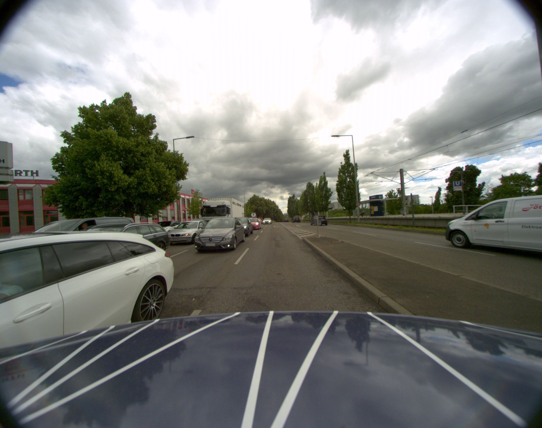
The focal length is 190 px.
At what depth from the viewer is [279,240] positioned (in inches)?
501

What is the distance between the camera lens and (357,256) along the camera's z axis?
6.64 m

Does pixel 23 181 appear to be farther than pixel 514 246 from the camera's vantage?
Yes

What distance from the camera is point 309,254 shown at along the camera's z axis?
308 inches

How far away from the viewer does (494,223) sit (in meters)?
6.29

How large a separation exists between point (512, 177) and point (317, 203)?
2434 inches

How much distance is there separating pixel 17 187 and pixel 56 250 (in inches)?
1489

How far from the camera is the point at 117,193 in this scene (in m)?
13.1

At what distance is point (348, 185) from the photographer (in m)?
25.5

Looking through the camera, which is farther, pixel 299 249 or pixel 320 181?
pixel 320 181

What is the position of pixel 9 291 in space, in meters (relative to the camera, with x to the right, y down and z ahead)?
(-2.11, 0.60, 1.53)

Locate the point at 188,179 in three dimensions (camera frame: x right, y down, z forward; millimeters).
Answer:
(-8262, -3587, 18715)

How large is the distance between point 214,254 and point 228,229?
1360mm

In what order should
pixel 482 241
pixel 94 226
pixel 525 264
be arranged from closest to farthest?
1. pixel 525 264
2. pixel 482 241
3. pixel 94 226

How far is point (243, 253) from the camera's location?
8.61m

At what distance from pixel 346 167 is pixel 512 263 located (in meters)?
22.6

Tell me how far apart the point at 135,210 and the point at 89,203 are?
19.4 ft

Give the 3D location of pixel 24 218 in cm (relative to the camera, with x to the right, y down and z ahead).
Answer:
(-3244, 30, 2500)

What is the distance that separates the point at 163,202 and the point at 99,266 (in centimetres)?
1787

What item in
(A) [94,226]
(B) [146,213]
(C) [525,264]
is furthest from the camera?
(B) [146,213]

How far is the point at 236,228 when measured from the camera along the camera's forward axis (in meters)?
9.51

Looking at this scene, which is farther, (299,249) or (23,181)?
(23,181)

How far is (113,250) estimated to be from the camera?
2.54 m
